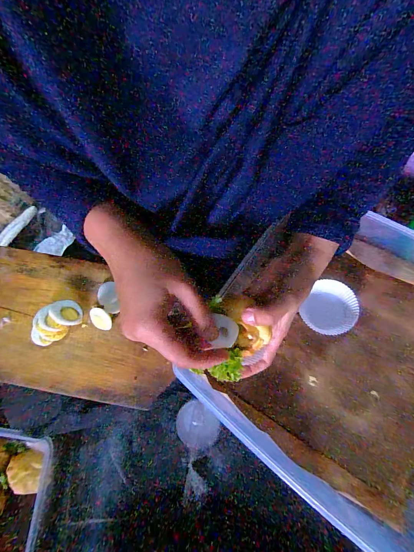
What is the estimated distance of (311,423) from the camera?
1.156ft

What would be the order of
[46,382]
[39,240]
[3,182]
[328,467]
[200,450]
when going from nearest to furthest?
[328,467] < [46,382] < [200,450] < [3,182] < [39,240]

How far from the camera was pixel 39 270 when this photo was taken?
0.394 m

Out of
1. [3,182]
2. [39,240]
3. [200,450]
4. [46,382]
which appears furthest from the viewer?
[39,240]

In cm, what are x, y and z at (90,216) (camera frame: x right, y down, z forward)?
(-9.9, -5.0, 23.5)

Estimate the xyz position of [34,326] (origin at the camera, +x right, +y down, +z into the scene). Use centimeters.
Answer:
(-22.0, 6.4, 35.4)

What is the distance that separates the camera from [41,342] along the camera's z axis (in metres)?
0.365

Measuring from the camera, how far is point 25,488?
0.408 m

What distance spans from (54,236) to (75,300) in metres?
0.227

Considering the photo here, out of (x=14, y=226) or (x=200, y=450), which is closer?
(x=200, y=450)

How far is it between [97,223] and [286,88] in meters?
0.215

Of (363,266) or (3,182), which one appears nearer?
(363,266)

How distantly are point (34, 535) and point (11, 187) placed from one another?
1.757ft

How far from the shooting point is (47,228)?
54.0 centimetres

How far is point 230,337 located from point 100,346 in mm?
199

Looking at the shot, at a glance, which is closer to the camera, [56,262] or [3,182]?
[56,262]

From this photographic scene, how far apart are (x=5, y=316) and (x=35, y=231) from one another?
0.219m

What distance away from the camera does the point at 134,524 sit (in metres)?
0.391

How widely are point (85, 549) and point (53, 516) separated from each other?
60 mm

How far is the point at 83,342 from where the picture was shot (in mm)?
372

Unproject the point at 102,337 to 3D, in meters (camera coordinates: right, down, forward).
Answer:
(-0.139, 0.083, 0.370)

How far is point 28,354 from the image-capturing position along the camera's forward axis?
0.368 m

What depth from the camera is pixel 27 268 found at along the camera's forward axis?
0.395 m
